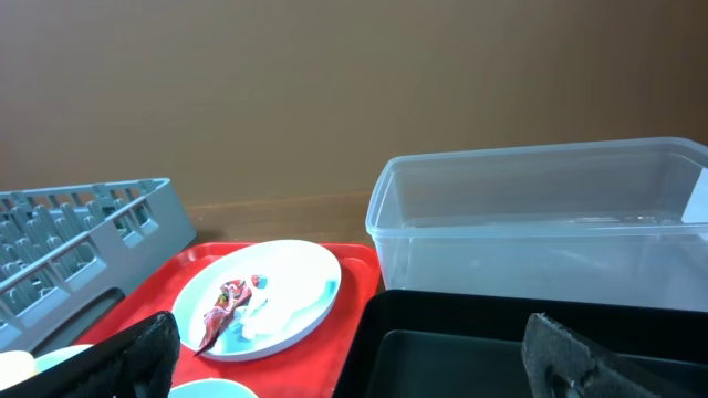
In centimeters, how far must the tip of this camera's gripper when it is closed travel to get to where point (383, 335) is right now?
24.2

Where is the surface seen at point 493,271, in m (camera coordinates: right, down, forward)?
(0.119, 0.061, 0.297)

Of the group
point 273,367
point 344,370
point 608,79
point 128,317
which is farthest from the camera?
point 608,79

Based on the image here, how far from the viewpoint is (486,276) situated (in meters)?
0.302

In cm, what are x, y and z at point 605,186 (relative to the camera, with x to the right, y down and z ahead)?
(28.7, -1.3, 40.0)

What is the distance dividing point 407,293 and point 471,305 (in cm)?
5.5

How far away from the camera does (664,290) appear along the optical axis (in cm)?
27.4

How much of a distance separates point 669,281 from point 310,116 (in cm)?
49.0

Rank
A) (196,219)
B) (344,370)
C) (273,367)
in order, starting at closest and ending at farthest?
1. (344,370)
2. (273,367)
3. (196,219)

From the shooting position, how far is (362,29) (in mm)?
522

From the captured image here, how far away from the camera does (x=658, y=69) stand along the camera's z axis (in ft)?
1.606

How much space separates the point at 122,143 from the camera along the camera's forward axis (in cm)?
66.9

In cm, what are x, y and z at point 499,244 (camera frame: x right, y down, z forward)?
(11.7, 3.7, 28.1)

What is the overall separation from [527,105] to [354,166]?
285 mm

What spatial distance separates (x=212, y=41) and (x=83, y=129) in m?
0.328

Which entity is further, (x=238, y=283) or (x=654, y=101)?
(x=654, y=101)

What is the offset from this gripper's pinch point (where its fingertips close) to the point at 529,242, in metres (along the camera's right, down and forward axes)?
(0.138, 0.000, 0.181)

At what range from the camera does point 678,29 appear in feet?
1.529

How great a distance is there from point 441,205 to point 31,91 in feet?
2.458

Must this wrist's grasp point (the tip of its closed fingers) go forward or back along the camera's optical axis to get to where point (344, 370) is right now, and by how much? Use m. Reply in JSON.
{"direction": "forward", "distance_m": 0.162}

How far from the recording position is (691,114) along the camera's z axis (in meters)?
0.509

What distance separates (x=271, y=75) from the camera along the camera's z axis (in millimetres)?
572

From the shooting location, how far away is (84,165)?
2.317 feet

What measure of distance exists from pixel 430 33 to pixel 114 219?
1.609 feet

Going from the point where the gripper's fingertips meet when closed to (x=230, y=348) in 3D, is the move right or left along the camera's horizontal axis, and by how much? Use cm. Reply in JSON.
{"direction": "left", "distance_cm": 11.2}

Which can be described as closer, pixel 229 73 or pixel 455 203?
pixel 455 203
